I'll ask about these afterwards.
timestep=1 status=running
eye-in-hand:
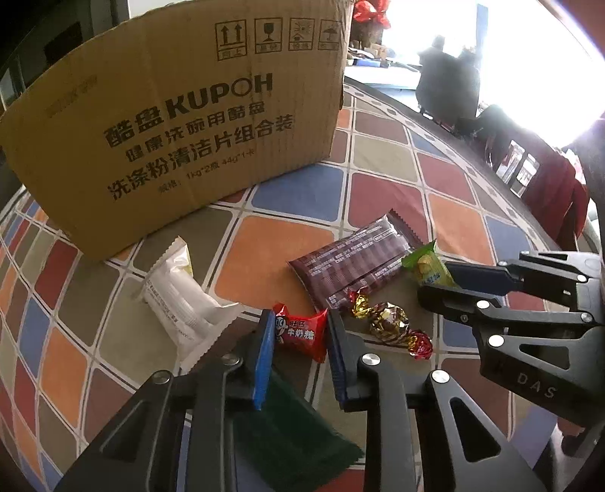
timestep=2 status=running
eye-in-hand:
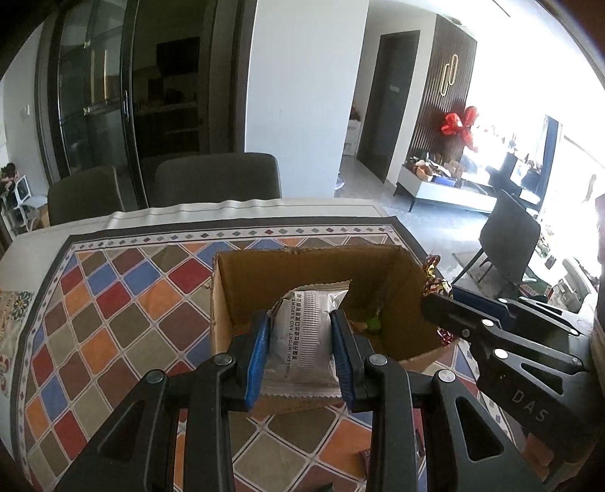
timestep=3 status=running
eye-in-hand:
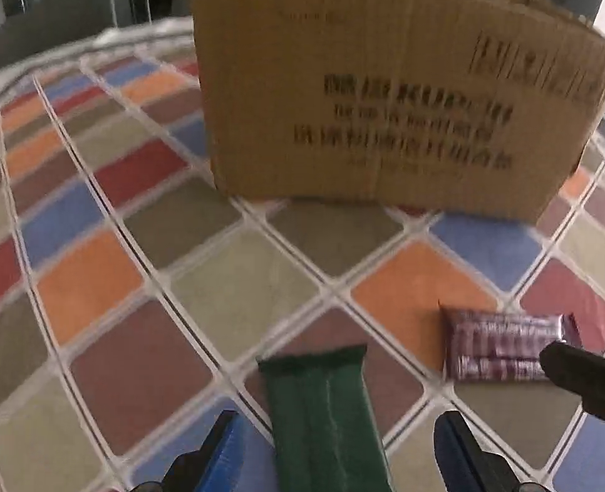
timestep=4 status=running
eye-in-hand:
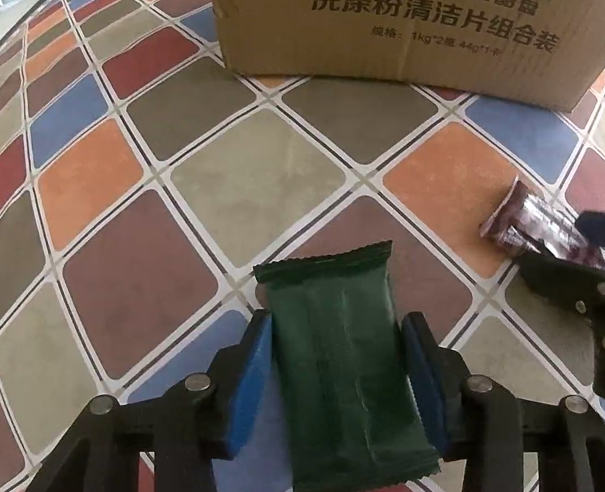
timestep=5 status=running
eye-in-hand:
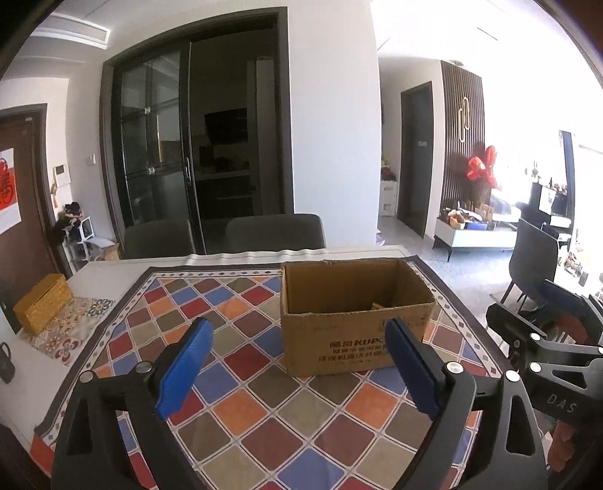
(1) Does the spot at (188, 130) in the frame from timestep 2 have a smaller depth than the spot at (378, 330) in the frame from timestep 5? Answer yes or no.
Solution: no
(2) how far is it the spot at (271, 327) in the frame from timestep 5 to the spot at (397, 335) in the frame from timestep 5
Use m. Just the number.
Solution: 0.41
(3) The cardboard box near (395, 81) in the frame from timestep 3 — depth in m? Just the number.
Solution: 0.18
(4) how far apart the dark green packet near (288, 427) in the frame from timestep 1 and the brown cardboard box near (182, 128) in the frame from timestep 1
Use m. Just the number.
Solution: 0.17
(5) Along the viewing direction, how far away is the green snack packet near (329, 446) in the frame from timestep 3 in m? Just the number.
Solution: 0.15
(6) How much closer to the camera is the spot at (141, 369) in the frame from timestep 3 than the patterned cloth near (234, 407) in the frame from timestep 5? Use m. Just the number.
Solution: 0.12
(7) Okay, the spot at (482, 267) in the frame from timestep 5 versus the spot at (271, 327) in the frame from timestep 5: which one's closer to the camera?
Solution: spot at (271, 327) in the frame from timestep 5
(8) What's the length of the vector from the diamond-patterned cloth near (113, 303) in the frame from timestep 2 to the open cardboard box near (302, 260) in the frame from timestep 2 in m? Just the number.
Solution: 0.36
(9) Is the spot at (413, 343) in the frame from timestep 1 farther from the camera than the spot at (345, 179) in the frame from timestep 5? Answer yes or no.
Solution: no
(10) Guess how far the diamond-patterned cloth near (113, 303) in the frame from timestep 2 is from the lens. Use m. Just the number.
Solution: 0.32
